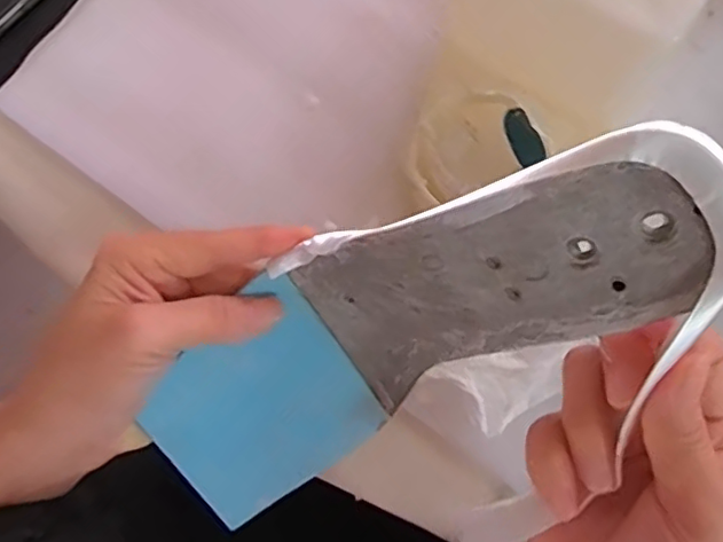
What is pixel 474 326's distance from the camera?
0.222 m

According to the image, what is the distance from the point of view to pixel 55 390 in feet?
0.841

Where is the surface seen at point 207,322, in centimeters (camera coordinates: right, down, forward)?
(-5.9, 2.0, 26.3)

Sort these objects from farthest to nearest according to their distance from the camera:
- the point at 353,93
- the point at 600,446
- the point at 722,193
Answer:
the point at 353,93, the point at 600,446, the point at 722,193

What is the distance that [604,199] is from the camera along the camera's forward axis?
0.563ft

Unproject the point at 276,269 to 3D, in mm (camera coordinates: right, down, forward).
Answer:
(-34, -1, 274)

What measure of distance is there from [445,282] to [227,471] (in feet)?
0.475

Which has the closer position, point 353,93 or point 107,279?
point 107,279

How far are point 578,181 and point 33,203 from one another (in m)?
0.320

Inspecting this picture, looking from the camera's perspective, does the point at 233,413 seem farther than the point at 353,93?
No

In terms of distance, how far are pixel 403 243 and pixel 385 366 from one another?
3.27 inches

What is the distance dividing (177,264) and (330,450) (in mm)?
107

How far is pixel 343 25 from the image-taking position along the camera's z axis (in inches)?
14.55

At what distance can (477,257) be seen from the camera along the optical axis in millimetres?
203

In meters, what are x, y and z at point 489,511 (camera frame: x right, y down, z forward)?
(0.047, 0.088, 0.241)

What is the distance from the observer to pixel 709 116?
0.339 metres

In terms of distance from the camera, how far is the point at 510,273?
0.201m

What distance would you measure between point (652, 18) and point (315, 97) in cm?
18.7

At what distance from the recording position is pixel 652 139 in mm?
157

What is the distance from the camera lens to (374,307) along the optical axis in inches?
10.60

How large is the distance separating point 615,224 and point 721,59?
24.0 cm

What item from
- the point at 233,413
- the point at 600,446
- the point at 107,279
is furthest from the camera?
the point at 233,413

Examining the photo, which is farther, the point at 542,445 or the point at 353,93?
the point at 353,93
